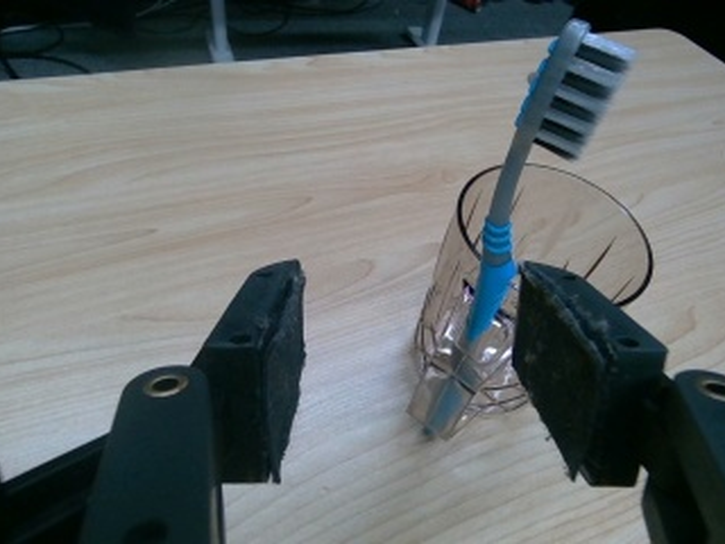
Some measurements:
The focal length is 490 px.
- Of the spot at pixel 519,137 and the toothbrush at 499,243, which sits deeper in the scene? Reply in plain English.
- The toothbrush at 499,243 is the more distant one.
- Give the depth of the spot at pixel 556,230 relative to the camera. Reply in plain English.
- Maybe 23.3 cm.
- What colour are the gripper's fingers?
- Black
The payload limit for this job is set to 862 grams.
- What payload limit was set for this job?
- 862 grams
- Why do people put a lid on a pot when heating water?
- A lid traps heat, so the water boils sooner.
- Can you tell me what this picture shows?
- A gripper's two fingers are open above a table, near a clear glass with a blue and grey toothbrush standing in it.
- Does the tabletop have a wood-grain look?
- Yes, the tabletop has a wood-grain look.
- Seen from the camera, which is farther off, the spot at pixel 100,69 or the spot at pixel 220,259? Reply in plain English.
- It would be the spot at pixel 100,69.
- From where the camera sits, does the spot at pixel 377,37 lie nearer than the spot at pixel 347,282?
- no
